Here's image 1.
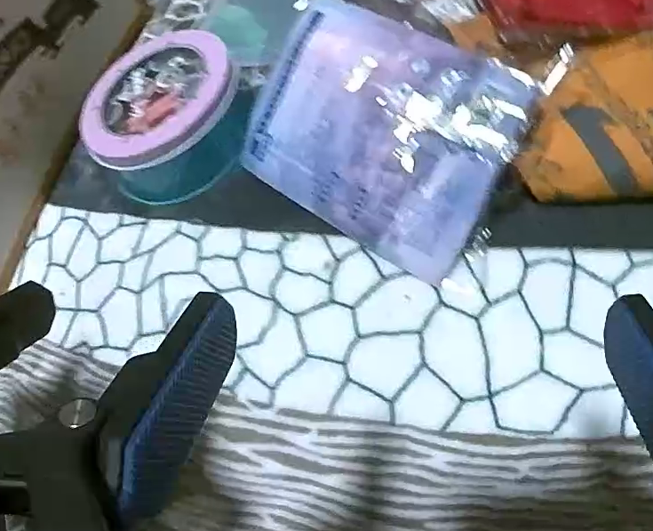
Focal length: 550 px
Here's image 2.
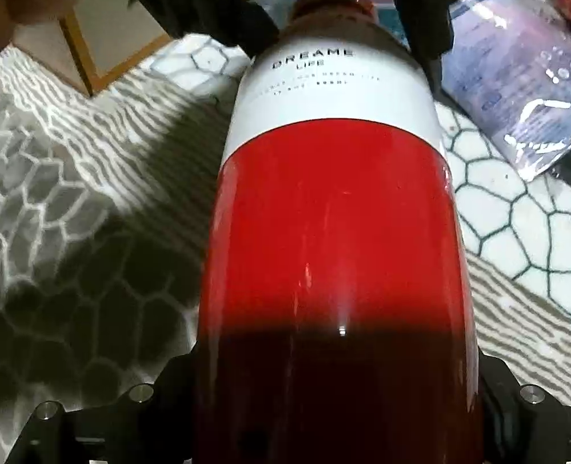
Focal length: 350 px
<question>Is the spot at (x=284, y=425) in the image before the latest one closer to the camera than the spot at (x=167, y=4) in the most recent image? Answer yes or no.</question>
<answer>No</answer>
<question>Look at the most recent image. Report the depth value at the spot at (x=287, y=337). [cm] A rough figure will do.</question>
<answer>7 cm</answer>
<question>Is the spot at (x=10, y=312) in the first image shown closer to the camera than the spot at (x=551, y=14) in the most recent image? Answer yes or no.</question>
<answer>Yes</answer>
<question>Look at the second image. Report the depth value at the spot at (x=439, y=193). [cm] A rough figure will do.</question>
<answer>8 cm</answer>
